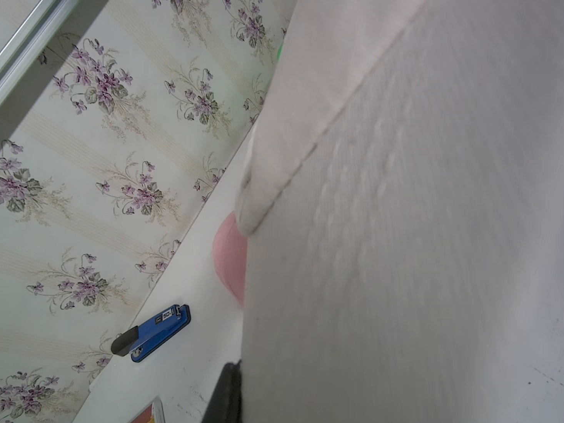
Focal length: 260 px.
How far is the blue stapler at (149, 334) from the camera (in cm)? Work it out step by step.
Real size ≈ 15.2 cm
Edge pixels: (119, 355), (189, 308)
Apparent size = √((189 − 119)² + (355 − 308)²) = 84 px
Distance from the camera = focal length × real size / apparent size = 260 × 15.2 / 84 = 47.0 cm
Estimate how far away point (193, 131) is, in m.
0.589
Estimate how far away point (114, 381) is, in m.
0.531
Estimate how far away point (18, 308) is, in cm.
46.9
